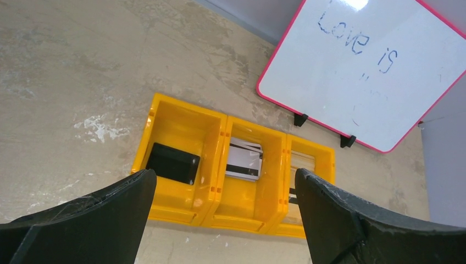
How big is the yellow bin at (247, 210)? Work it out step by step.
Actual size ≈ 17.8 cm
Opposite edges: (239, 229), (264, 127)
Size in the image = √((264 − 239)² + (229 − 127)²) = 105 px
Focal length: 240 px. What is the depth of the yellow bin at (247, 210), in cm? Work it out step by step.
Depth = focal length × actual size ÷ size in the image = 240 × 17.8 ÷ 105 = 40.7 cm
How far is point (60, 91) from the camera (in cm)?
36.5
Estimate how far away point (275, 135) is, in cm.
42.4
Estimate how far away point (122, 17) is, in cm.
44.2
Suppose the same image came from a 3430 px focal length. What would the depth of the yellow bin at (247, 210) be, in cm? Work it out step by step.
Depth = focal length × actual size ÷ size in the image = 3430 × 17.8 ÷ 105 = 581.5 cm
